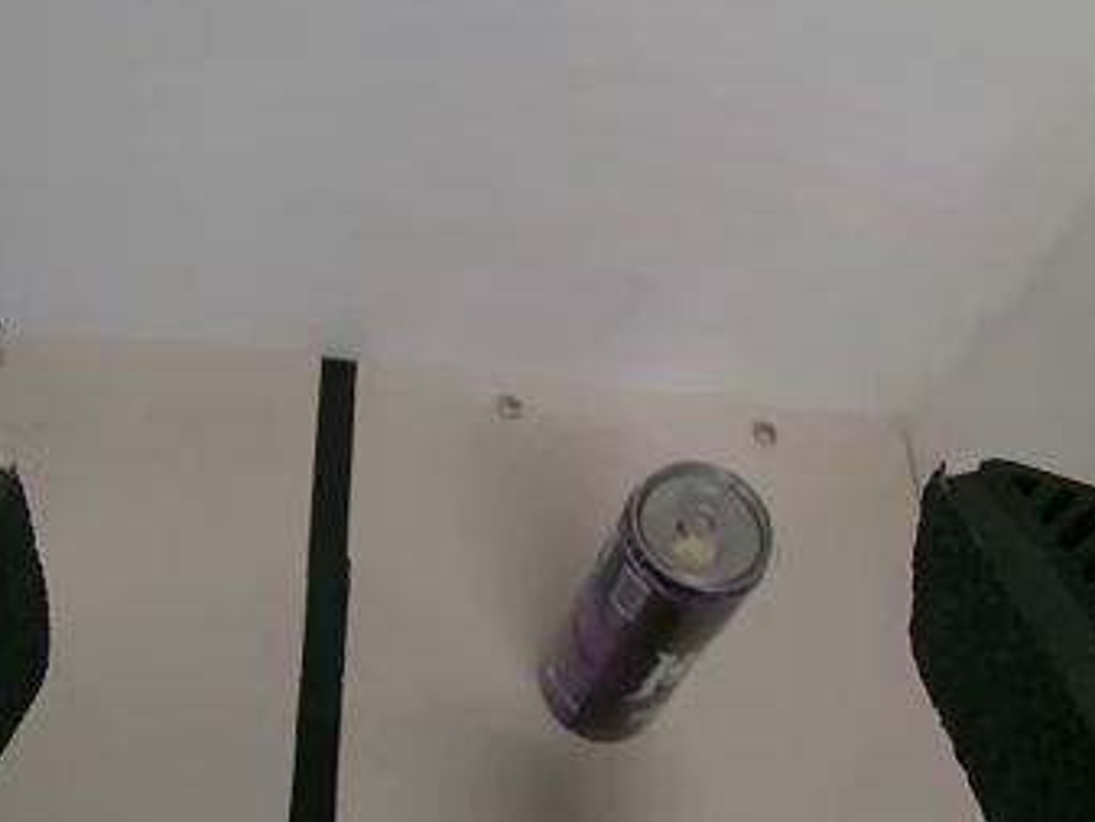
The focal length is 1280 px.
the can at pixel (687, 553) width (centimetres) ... 5
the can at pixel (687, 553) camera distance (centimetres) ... 47
